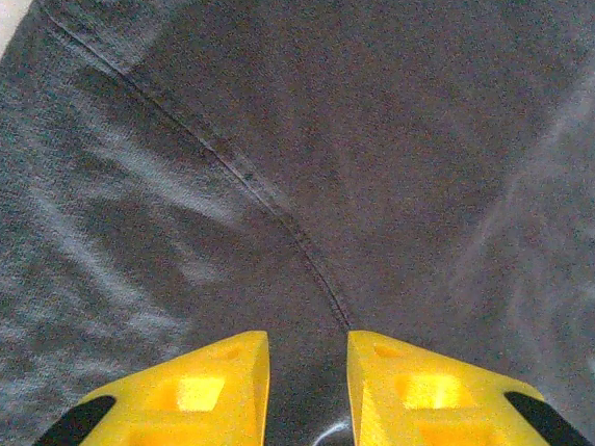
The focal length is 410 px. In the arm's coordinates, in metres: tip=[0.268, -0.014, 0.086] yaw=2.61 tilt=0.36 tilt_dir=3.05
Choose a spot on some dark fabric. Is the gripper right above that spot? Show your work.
Dark fabric: at (238, 139)
Going straight down, the gripper lands at: (247, 239)
Offset right in the image ≈ -0.002 m
Offset up in the image ≈ 0.038 m
Image right, in the arm's axes = (cos(yaw), sin(yaw)) = (cos(2.61), sin(2.61)) = (-0.862, 0.507)
Image up, in the arm's axes = (-sin(yaw), cos(yaw)) = (-0.507, -0.862)
Move = offset right × image right + offset up × image up = -0.002 × (-0.862, 0.507) + 0.038 × (-0.507, -0.862) = (-0.018, -0.034) m
Target = tip + move = (0.268, -0.014) + (-0.018, -0.034) = (0.250, -0.048) m
Length of the move = √((-0.018)² + (-0.034)²) = 0.038 m
Lined up (within 0.02 m)? 0.038 ≥ 0.02, so no
